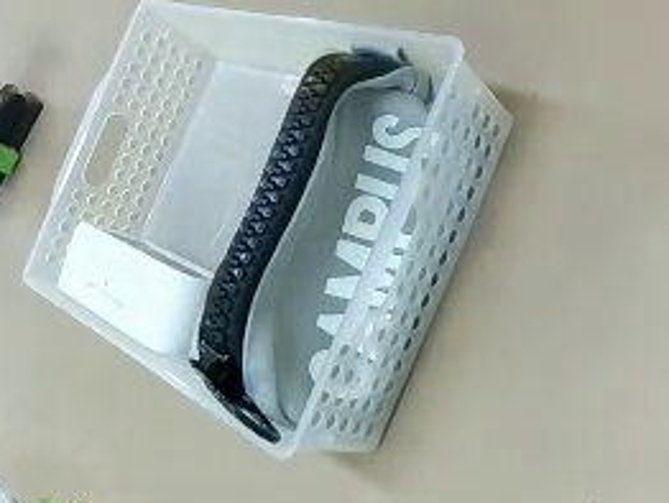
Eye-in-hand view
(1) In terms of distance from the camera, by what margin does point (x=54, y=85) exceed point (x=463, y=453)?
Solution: I'd say 14.2 inches.
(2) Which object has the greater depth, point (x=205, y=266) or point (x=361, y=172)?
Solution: I'd go with point (x=205, y=266).
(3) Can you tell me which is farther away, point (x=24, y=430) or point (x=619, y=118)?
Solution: Point (x=24, y=430) is the farther one.
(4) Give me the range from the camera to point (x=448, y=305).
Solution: That's 18.8 inches.
